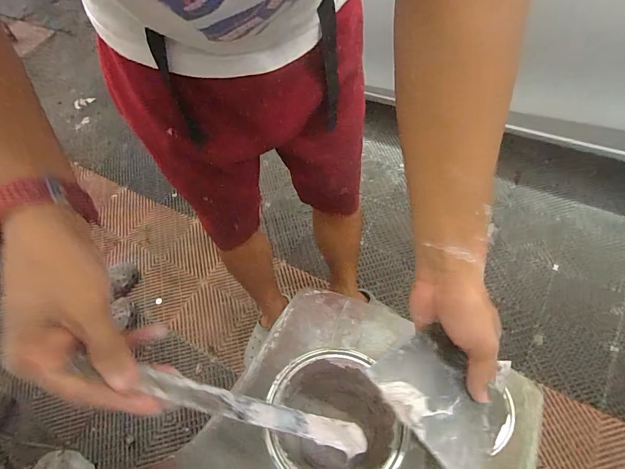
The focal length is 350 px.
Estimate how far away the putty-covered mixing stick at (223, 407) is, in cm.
31.3
